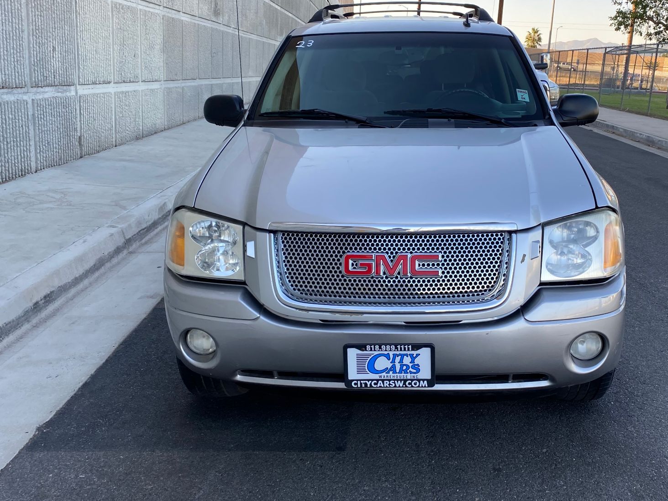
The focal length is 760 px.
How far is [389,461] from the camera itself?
9.74 feet

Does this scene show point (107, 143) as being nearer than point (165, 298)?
No

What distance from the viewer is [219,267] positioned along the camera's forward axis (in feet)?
9.60

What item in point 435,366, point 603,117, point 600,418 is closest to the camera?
point 435,366

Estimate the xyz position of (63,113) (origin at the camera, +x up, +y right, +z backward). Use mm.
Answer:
(1516, -2991, -8626)

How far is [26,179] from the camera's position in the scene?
7.70 metres

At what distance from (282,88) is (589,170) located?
190cm

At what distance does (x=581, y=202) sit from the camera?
289cm

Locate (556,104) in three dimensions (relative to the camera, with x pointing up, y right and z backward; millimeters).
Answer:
(877, 1340, -4478)

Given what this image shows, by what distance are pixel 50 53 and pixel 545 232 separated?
22.8ft

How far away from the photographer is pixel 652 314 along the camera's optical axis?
4580 millimetres

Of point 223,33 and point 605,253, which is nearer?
point 605,253

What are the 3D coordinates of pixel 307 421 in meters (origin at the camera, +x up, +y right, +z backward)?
(-0.73, -0.11, -3.30)

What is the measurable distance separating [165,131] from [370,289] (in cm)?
1070

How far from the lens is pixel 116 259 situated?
229 inches

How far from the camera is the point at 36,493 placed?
9.12 feet

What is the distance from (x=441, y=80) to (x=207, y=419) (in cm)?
221

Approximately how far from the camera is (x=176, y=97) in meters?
13.5

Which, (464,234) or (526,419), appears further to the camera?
(526,419)

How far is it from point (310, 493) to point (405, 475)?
0.37m

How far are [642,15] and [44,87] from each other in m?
22.0

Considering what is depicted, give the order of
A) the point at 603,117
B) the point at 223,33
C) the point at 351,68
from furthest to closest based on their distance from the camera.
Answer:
the point at 603,117 → the point at 223,33 → the point at 351,68

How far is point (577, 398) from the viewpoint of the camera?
10.1 ft
